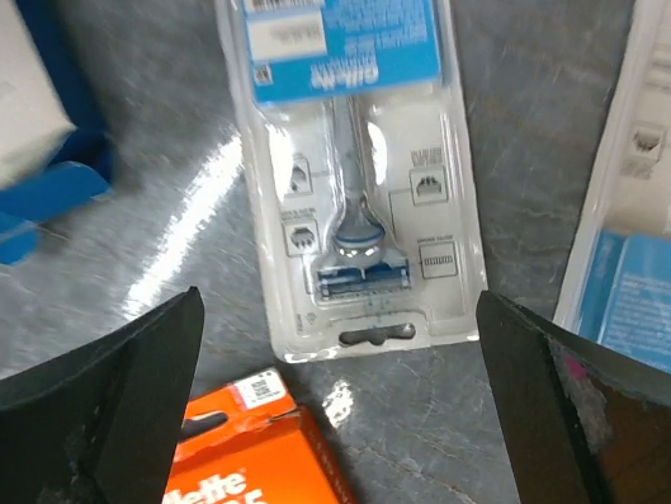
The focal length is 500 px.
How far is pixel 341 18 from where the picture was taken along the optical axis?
204mm

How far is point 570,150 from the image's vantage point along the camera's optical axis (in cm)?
22.5

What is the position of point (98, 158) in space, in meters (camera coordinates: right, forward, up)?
(-0.106, 0.222, 0.042)

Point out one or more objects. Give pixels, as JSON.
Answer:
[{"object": "clear blister pack", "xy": [345, 145]}]

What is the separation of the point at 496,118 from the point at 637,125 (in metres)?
0.064

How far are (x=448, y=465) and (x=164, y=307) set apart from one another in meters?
0.177

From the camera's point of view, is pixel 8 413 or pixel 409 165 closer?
pixel 8 413

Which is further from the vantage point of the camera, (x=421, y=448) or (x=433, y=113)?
(x=421, y=448)

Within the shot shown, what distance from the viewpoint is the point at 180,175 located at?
235 mm

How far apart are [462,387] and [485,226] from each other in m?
0.078

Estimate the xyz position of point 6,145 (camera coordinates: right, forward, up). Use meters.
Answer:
(-0.136, 0.205, 0.044)

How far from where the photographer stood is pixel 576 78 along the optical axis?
221 millimetres

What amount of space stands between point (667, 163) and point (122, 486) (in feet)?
0.805

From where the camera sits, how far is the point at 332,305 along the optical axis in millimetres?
238

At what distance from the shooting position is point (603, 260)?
217 millimetres

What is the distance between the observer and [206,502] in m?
0.230

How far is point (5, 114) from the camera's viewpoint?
0.667 ft
